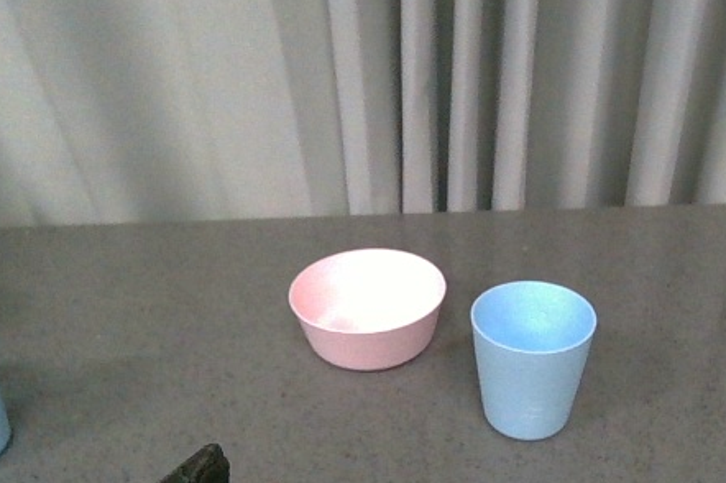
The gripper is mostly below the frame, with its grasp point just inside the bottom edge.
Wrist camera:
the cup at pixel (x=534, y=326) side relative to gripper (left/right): Right.
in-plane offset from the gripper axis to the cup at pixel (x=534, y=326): 0.054 m to the right and 0.162 m down.
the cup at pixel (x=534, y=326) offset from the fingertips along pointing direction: 0.308 m.
